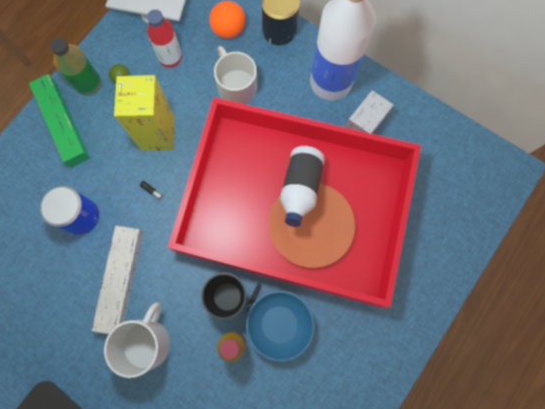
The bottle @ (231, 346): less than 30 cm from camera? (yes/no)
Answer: no
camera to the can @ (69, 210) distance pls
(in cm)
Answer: 86.1
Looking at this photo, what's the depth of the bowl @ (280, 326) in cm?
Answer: 93.0
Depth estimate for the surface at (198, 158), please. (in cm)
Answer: 92.0
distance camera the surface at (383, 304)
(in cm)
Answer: 87.1
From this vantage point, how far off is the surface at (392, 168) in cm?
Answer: 99.5
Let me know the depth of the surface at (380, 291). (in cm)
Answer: 92.6
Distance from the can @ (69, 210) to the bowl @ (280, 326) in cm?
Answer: 43.4
